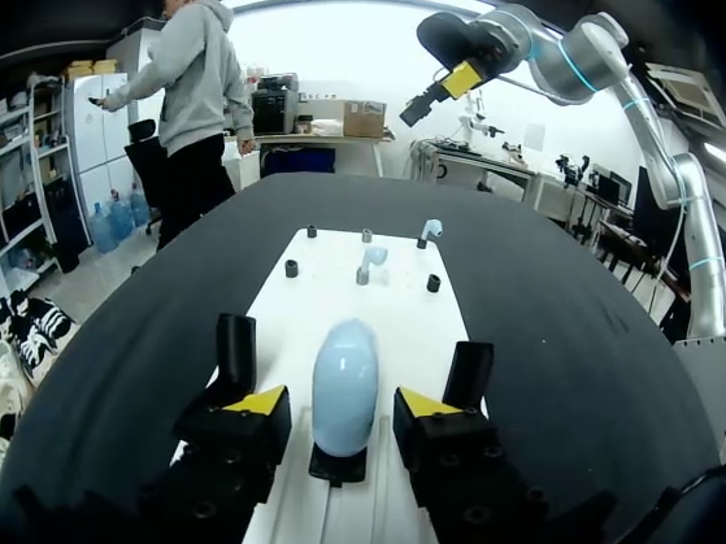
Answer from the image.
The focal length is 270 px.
Question: the light blue earbud case at (343, 374) or the white board at (413, 316) nearer to camera
Answer: the light blue earbud case

Question: How wide does the hand have to open to take the light blue earbud case at (343, 374)?
Answer: approximately 2.3 cm

Question: How far would I have to move to get from the black stand at (338, 462) to the white board at (413, 316) in a straight line?
Answer: approximately 13.0 cm

